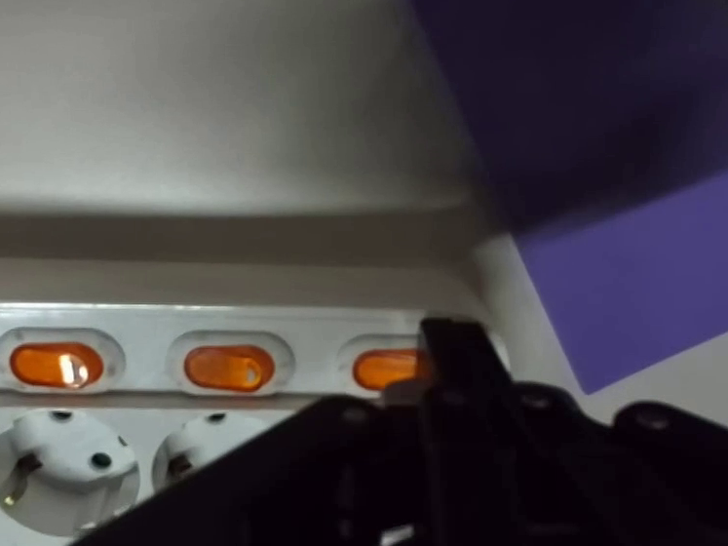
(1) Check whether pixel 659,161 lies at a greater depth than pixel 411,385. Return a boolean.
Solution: true
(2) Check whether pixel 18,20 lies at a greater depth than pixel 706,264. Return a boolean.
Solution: false
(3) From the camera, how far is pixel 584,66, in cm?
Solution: 19.3 centimeters
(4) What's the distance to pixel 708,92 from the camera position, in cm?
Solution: 19.9 centimeters
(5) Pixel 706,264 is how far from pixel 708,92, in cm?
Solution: 5.1 centimeters
